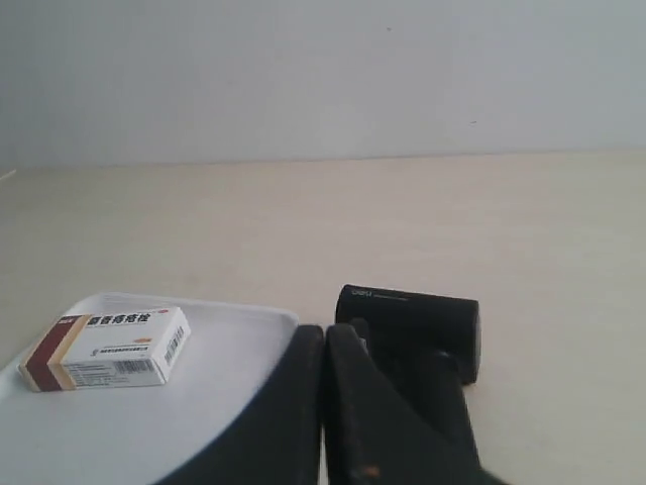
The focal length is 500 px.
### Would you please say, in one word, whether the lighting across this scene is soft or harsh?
Soft

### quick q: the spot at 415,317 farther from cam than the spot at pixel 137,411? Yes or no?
no

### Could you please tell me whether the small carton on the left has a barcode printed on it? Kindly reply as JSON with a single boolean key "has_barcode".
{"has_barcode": true}

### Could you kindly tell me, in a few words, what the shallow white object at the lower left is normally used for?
Holding or carrying items

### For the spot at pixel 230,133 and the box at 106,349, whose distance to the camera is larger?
the spot at pixel 230,133

